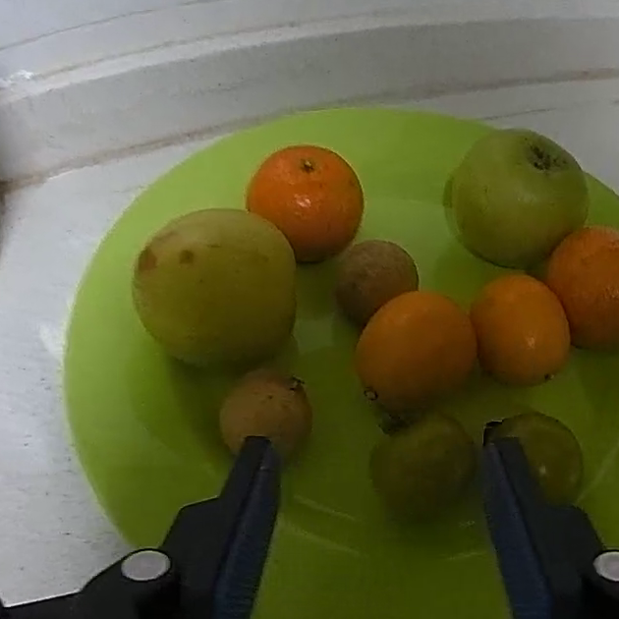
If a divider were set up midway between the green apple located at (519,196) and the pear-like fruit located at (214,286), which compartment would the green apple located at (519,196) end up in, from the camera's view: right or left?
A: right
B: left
A
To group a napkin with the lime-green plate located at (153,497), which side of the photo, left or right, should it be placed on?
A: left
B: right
A
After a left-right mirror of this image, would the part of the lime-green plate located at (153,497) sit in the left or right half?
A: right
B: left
A
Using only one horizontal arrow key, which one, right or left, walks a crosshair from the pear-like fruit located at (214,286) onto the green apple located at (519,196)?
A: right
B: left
A
